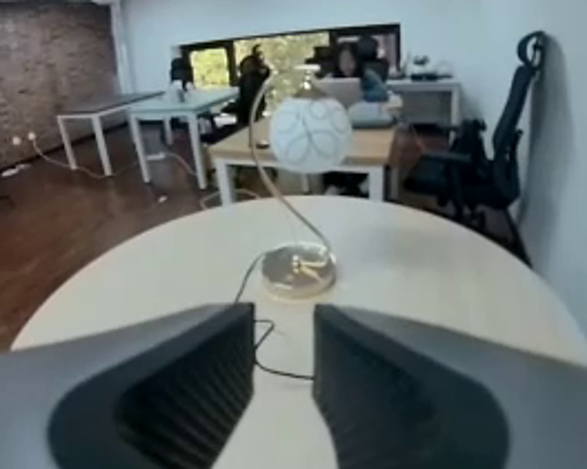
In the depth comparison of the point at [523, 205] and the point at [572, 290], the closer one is the point at [572, 290].
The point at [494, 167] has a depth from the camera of 1398mm.
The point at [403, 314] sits 569mm from the camera.
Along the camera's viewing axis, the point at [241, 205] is 961mm out.
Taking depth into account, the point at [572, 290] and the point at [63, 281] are 2587mm apart.
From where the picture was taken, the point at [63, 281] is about 1914mm away.
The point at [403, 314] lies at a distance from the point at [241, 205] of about 561mm.
